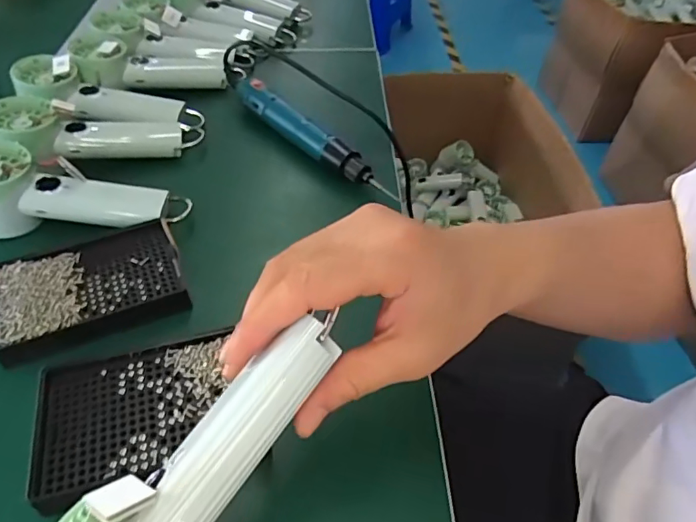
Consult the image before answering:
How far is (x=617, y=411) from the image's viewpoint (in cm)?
36.4

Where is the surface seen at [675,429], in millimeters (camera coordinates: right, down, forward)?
(194, 100, 316)

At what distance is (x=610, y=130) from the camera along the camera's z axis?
1.866m

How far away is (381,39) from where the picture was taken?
2.515 meters

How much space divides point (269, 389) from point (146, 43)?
0.563m

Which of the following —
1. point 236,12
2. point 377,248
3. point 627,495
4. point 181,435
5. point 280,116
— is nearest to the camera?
point 377,248

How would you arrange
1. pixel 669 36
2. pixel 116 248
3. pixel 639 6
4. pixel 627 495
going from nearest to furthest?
pixel 627 495, pixel 116 248, pixel 669 36, pixel 639 6

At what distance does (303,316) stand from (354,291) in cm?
2.5

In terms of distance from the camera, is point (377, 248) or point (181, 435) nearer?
point (377, 248)

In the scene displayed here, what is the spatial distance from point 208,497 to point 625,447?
11.33 inches

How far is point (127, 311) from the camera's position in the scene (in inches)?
14.54

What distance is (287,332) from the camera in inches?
8.70

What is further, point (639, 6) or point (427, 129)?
point (639, 6)

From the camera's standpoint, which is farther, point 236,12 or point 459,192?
point 459,192

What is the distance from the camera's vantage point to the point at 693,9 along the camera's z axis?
1.726 metres

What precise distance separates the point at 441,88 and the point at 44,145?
1.092 m

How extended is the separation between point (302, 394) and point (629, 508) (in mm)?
259

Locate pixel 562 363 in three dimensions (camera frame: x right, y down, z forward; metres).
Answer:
(0.173, 0.083, 0.424)

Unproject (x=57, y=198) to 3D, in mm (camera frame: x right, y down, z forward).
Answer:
(-250, -53, 422)

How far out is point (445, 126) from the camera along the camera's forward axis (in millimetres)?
1424

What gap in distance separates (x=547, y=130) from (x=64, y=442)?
4.605ft

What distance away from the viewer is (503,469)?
1.403 feet

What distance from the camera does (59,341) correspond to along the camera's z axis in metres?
0.355
